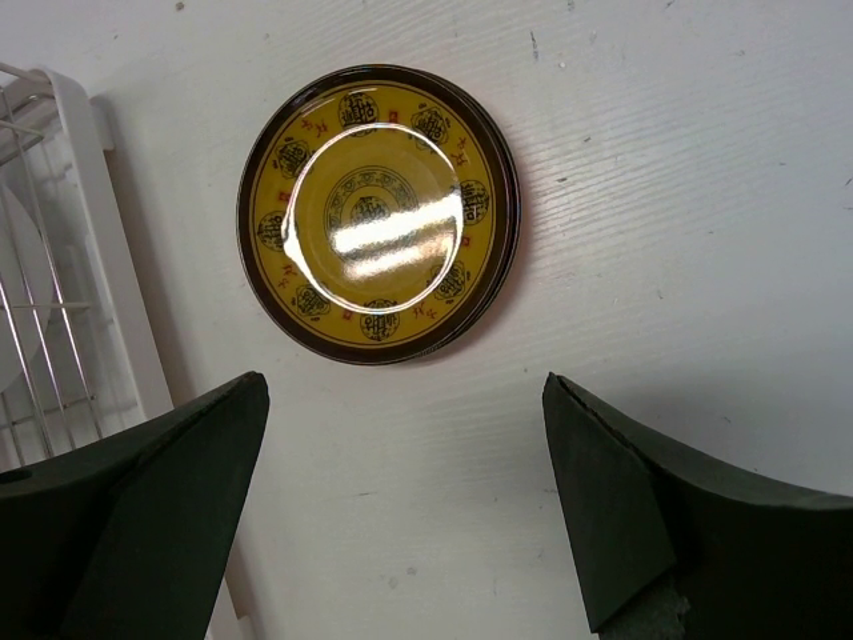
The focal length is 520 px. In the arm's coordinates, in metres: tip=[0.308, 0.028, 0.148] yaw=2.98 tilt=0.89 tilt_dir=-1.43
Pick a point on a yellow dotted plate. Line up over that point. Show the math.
Yellow dotted plate: at (377, 207)
Spot straight below the gripper: (503, 346)
Gap right in the picture ≈ -0.065 m
Gap up in the picture ≈ 0.075 m
Picture right, in the arm's axes = (cos(yaw), sin(yaw)) = (cos(2.98), sin(2.98)) = (-0.987, 0.161)
Picture up, in the arm's axes = (-sin(yaw), cos(yaw)) = (-0.161, -0.987)
Move = gap right × picture right + gap up × picture up = -0.065 × (-0.987, 0.161) + 0.075 × (-0.161, -0.987) = (0.052, -0.084) m
Goal = tip + move = (0.308, 0.028) + (0.052, -0.084) = (0.360, -0.056) m
Length of the move = √(0.052² + (-0.084)²) = 0.099 m
Lined up before moving (within 0.02 m)? 0.099 ≥ 0.02, so no
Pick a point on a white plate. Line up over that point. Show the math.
White plate: at (33, 259)
Spot straight below the gripper: (503, 346)
Gap right in the picture ≈ -0.284 m
Gap up in the picture ≈ 0.049 m
Picture right, in the arm's axes = (cos(yaw), sin(yaw)) = (cos(2.98), sin(2.98)) = (-0.987, 0.161)
Picture up, in the arm's axes = (-sin(yaw), cos(yaw)) = (-0.161, -0.987)
Move = gap right × picture right + gap up × picture up = -0.284 × (-0.987, 0.161) + 0.049 × (-0.161, -0.987) = (0.272, -0.094) m
Goal = tip + move = (0.308, 0.028) + (0.272, -0.094) = (0.580, -0.066) m
Length of the move = √(0.272² + (-0.094)²) = 0.288 m
Lined up before moving (within 0.02 m)? 0.288 ≥ 0.02, so no
